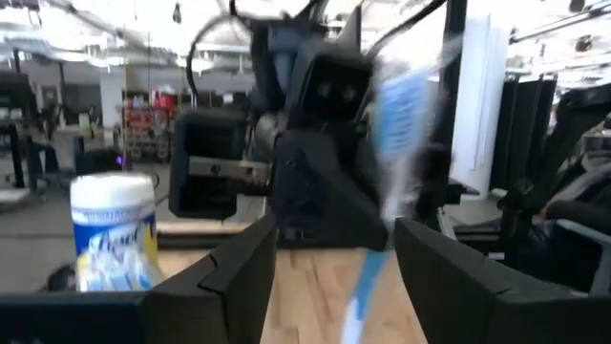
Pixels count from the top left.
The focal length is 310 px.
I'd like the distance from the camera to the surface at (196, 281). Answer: 2.5 in.
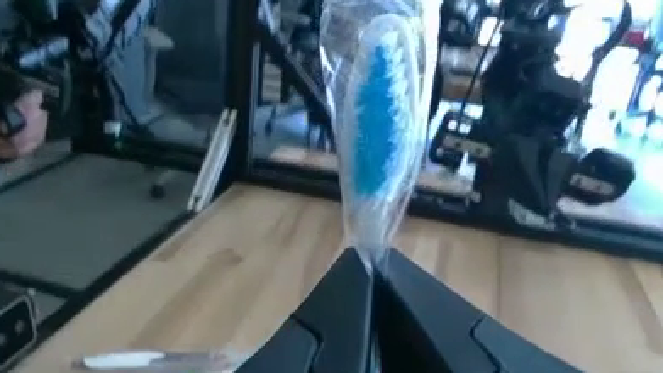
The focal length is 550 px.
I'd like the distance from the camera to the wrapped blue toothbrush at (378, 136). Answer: 4.0 in.
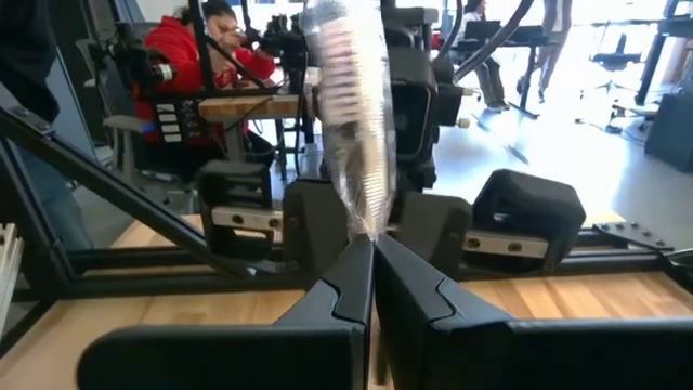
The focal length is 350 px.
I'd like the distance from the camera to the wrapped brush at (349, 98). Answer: 4.6 in.
